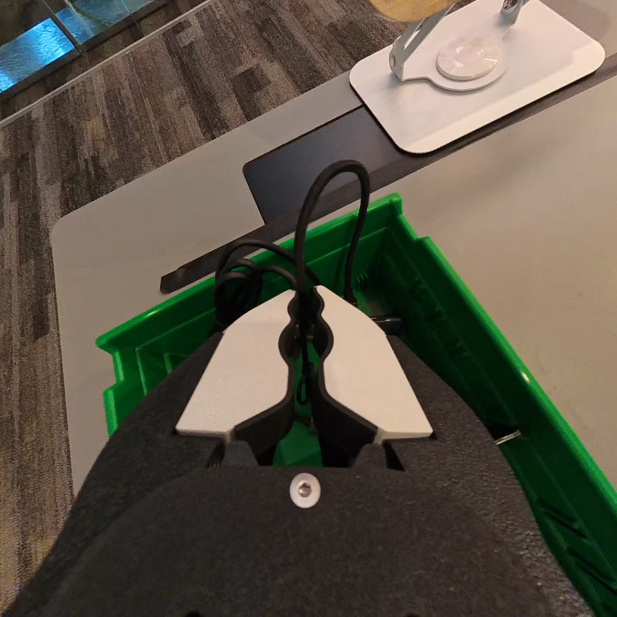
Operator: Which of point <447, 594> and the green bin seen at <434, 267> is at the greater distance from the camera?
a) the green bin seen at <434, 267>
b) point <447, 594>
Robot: a
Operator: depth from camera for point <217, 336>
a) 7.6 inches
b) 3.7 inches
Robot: b
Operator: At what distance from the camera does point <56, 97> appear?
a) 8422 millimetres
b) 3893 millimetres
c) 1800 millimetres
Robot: c
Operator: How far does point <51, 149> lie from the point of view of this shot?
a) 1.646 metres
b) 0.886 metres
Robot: a
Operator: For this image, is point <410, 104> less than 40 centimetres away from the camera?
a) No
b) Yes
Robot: b
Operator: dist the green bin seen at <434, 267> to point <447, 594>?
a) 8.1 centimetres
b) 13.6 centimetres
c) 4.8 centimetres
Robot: b
